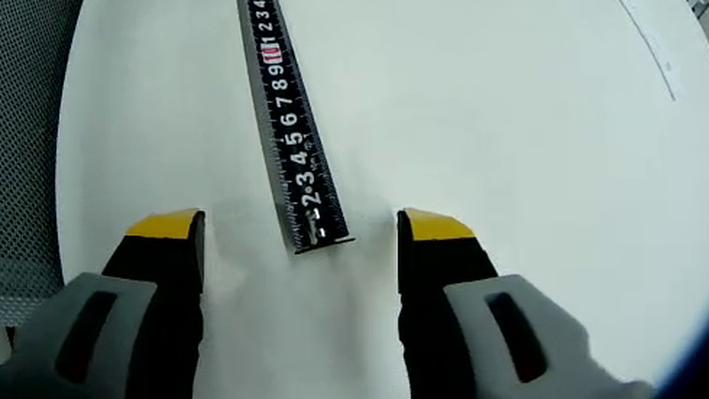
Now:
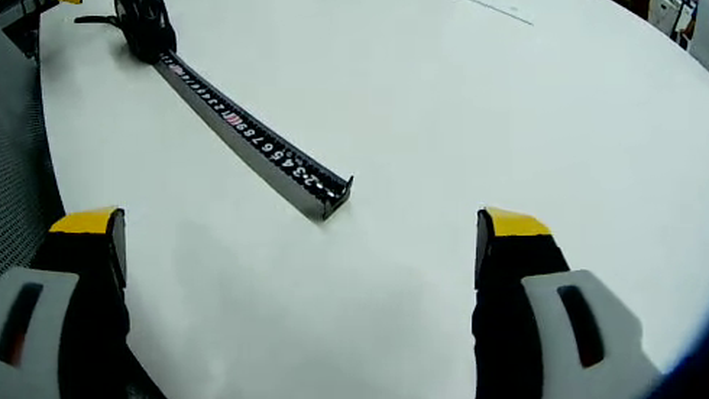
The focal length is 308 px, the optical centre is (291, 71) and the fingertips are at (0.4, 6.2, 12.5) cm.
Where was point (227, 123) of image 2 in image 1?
[260, 58]
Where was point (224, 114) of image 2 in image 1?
[265, 42]
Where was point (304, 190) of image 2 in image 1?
[292, 210]
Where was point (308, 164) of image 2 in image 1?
[322, 175]
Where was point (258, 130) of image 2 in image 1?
[292, 87]
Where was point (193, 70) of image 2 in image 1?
out of view
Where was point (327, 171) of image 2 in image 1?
[336, 201]
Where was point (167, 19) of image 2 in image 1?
out of view
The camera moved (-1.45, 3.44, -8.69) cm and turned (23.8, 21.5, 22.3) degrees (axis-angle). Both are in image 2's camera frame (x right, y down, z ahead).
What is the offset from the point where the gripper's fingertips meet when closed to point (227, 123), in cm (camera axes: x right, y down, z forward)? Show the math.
Match in image 1: (260, 58)
Lens distortion: small
Corrected for the turn = (260, 58) rotated by (-23.8, -21.5, -22.3) degrees = (151, 239)
Disparity in y = 239 - 123 = 116 px
Pixels from centre = 239 - 71 = 168 px
Depth = (focal length * move down - pixels from centre * move ahead) / disparity = (308 * 3.44 - 168 * (-8.69)) / 116 = (1059.52 - (-1459.92)) / 116 = 2519.44 / 116 = 21.7 cm
Right of the camera: about -4.6 cm
Down from the camera: about 3.8 cm
Offset = (right, down, depth) - fingertips = (-4.6, 3.8, 21.7) - (0.4, 6.2, 12.5) = (-5.0, -2.4, 9.2) cm
Between the fingers? no
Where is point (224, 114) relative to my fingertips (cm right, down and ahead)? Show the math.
Match in image 1: (265, 42)
Lens distortion: small
Corrected for the turn = (265, 42) rotated by (-23.8, -21.5, -22.3) degrees = (151, 217)
Disparity in y = 217 - 114 = 103 px
Pixels from centre = 217 - 71 = 146 px
Depth = (focal length * move down - pixels from centre * move ahead) / disparity = (308 * 3.44 - 146 * (-8.69)) / 103 = (1059.52 - (-1268.74)) / 103 = 2328.26 / 103 = 22.6 cm
Right of the camera: about -5.0 cm
Down from the camera: about 3.3 cm
Offset = (right, down, depth) - fingertips = (-5.0, 3.3, 22.6) - (0.4, 6.2, 12.5) = (-5.4, -2.9, 10.1) cm
Between the fingers? no
